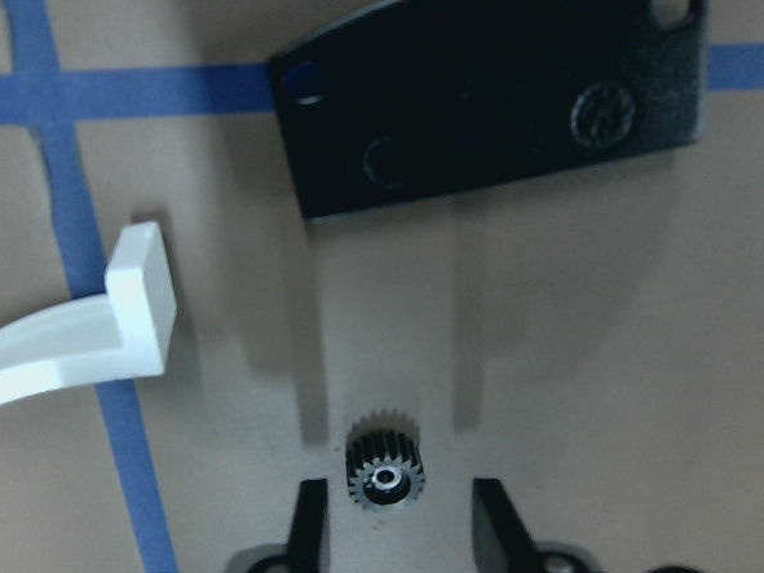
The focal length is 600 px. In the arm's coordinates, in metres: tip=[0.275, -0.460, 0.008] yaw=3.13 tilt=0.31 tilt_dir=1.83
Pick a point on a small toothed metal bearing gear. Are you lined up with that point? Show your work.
Small toothed metal bearing gear: at (385, 475)
Where the gripper would land: (397, 500)
Offset right in the image ≈ -0.003 m
Offset up in the image ≈ 0.005 m
Image right, in the arm's axes = (cos(yaw), sin(yaw)) = (cos(3.13), sin(3.13)) = (-1.000, 0.012)
Image up, in the arm's axes = (-sin(yaw), cos(yaw)) = (-0.012, -1.000)
Move = offset right × image right + offset up × image up = -0.003 × (-1.000, 0.012) + 0.005 × (-0.012, -1.000) = (0.003, -0.005) m
New position = tip + move = (0.275, -0.460) + (0.003, -0.005) = (0.278, -0.465) m
Distance to move = √(0.003² + (-0.005)²) = 0.006 m
Lined up (within 0.02 m)? 0.006 < 0.02, so yes
